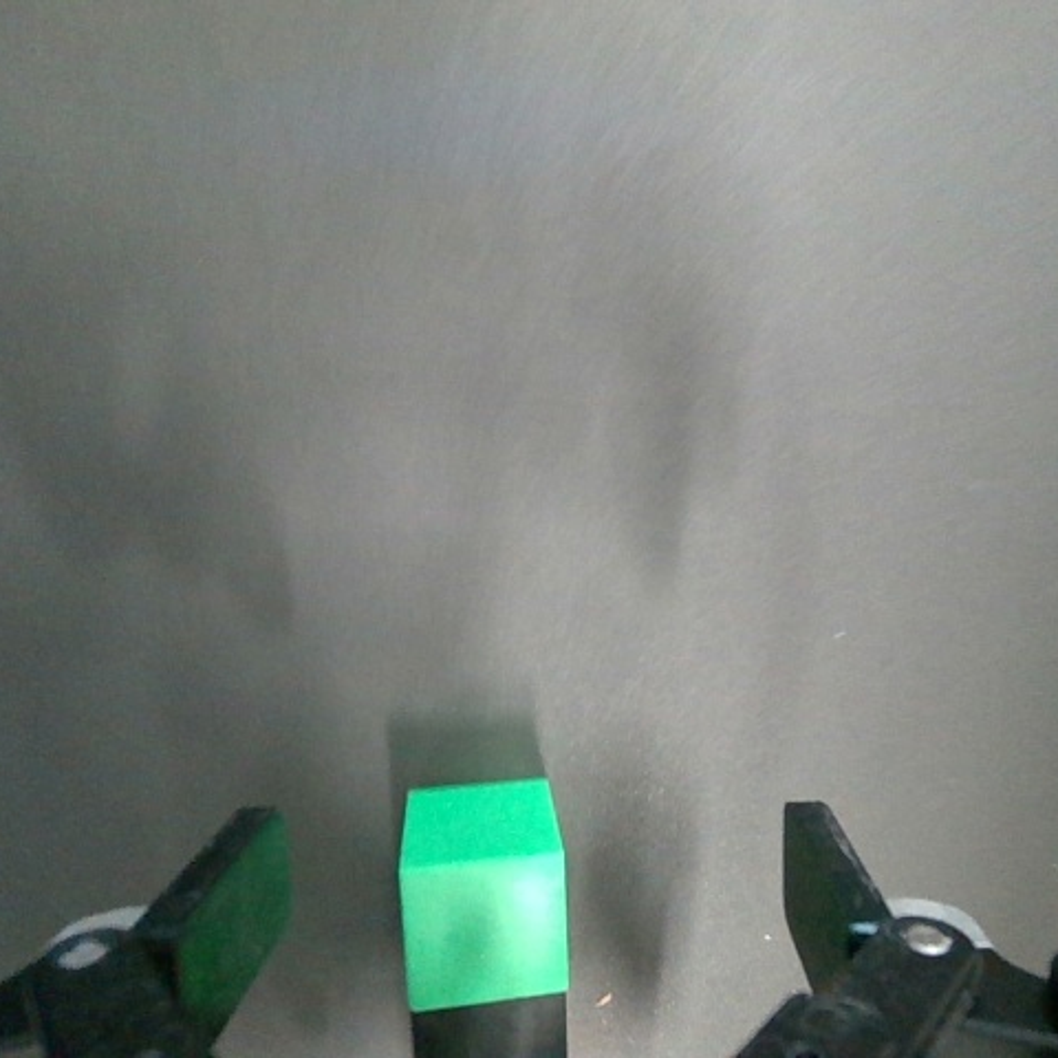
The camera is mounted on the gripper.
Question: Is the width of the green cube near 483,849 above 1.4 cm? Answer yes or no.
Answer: Yes.

